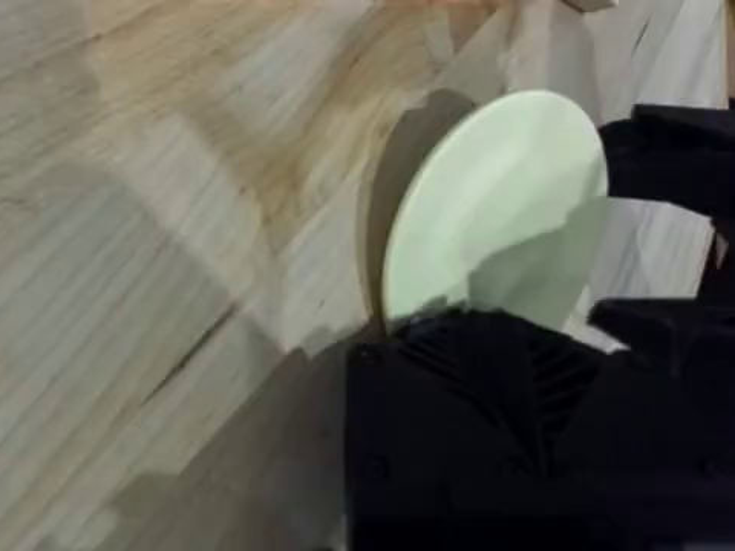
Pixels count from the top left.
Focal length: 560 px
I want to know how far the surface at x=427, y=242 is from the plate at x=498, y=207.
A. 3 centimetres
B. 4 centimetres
A

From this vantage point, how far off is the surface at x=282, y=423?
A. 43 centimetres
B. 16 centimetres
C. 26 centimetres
B

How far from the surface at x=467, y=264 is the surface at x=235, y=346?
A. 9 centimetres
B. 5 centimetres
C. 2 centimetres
A

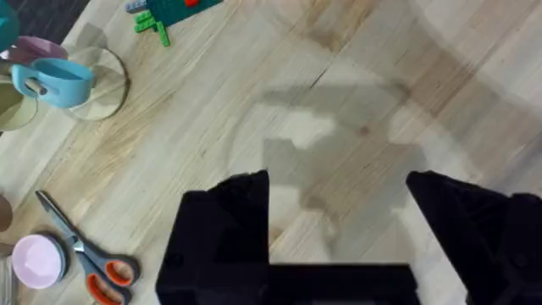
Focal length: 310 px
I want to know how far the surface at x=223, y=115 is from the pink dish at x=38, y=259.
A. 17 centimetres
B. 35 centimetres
B

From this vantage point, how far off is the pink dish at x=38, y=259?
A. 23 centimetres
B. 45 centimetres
B

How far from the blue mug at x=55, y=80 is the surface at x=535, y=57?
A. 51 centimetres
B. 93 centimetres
A

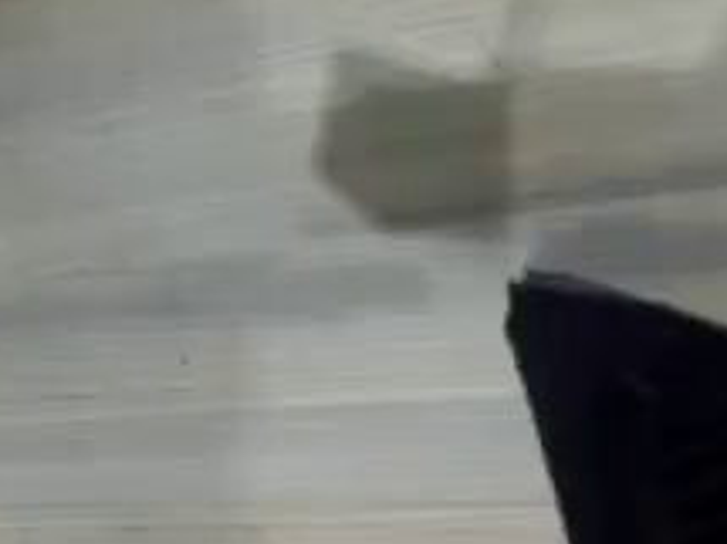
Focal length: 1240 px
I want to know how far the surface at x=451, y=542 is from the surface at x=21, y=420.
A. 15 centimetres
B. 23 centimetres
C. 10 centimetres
A

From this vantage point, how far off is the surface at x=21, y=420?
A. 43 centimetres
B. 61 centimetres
A

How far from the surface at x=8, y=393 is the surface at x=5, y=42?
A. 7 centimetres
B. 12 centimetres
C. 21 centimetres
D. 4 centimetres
B

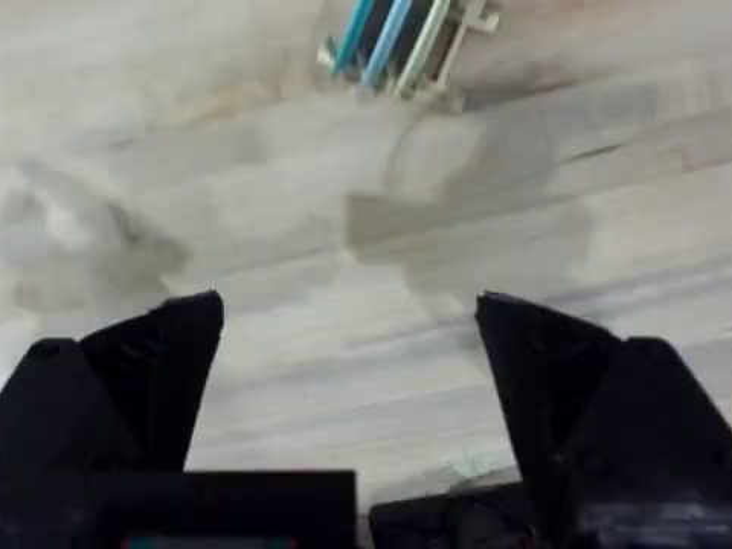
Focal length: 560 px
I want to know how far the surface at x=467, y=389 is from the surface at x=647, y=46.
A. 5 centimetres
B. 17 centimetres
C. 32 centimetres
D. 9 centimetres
C

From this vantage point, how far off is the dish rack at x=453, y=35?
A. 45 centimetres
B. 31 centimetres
A

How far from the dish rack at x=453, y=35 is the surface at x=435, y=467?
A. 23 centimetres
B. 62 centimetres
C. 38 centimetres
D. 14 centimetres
C

